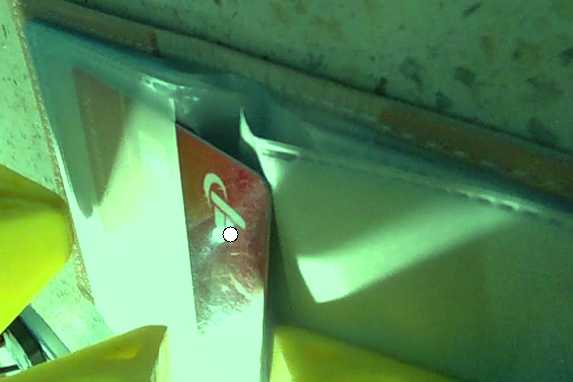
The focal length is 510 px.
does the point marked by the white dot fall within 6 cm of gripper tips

yes

